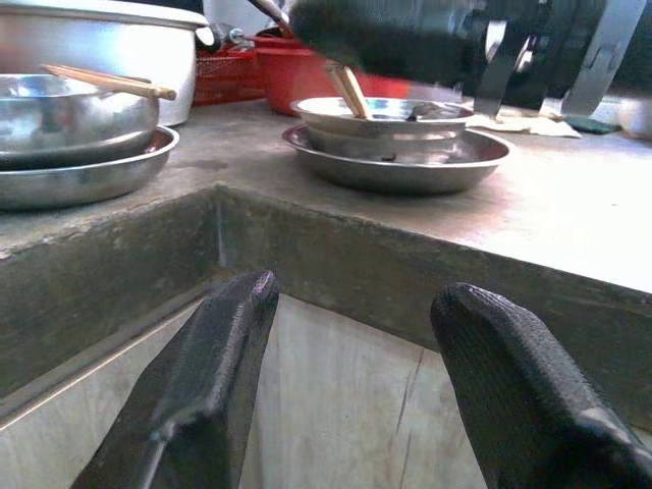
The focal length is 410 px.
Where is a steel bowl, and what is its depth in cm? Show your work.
Pixel: (385, 138)
Edges: (306, 124), (460, 134)
Size in the image = sqrt((460 - 306)**2 + (134 - 124)**2) = 154 px
Real size ~ 11.8 cm
Depth = focal length * real size / size in the image = 410 * 11.8 / 154 = 31.4 cm
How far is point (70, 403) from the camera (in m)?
0.25
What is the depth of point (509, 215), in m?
0.28
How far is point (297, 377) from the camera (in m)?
0.38
